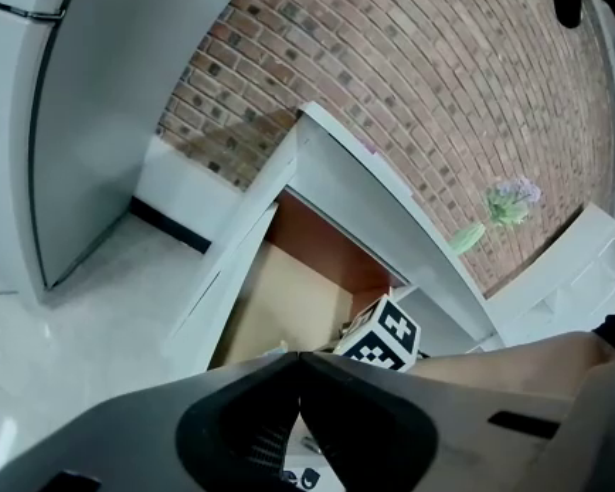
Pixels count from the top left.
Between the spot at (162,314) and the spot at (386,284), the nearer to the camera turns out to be the spot at (386,284).
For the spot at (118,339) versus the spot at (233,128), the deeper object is the spot at (233,128).
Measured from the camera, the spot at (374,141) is 76 cm away.
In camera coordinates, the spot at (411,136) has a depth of 75 cm.
